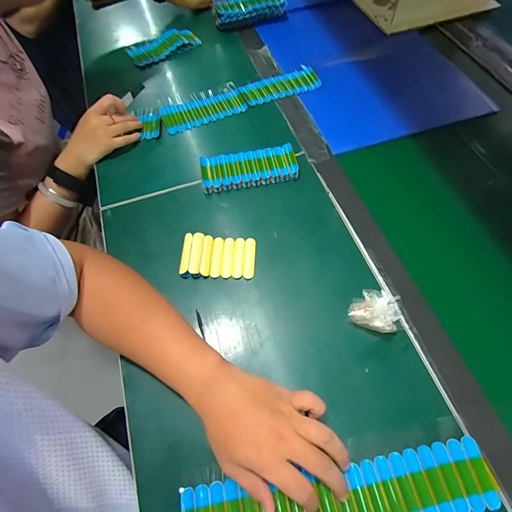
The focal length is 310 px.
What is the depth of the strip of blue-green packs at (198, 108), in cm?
56.7
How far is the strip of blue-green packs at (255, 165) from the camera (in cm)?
50.7
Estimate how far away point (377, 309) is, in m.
0.375
